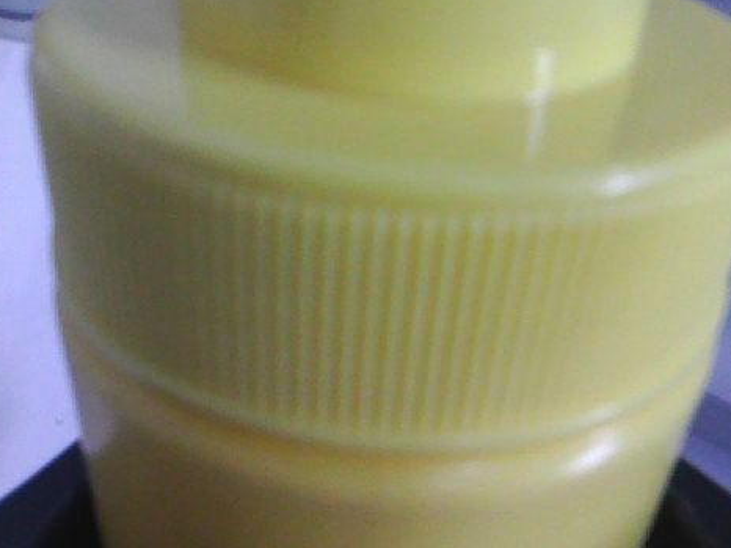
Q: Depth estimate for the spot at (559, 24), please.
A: 6 centimeters
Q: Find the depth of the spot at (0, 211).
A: 22 centimeters
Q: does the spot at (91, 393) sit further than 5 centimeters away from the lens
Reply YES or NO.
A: YES
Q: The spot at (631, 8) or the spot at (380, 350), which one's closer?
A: The spot at (380, 350)
